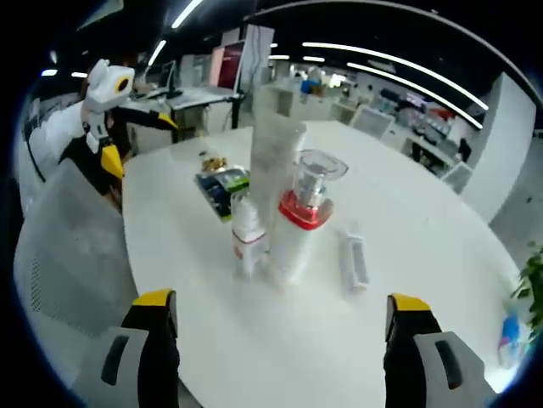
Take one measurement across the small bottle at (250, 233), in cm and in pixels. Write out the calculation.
Real size ≈ 3.2 cm
Endpoints: (232, 235), (264, 233)
Size in pixels = √((264 − 232)² + (235 − 233)²) = 32 px
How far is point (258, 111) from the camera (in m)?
0.140
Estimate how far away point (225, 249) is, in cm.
25.0
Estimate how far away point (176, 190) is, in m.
0.327
